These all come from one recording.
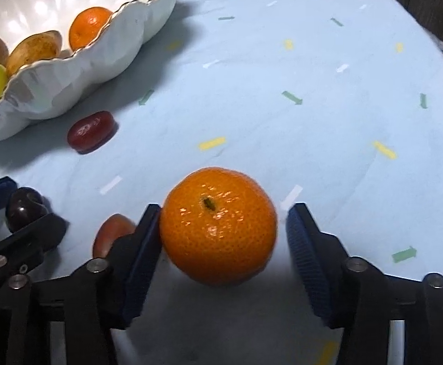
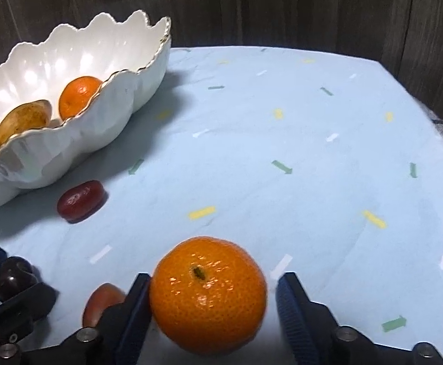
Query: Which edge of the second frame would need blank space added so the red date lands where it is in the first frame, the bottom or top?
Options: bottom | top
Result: bottom
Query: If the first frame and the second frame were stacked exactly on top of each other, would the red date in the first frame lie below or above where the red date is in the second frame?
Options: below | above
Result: above
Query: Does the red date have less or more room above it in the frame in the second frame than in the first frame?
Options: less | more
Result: more
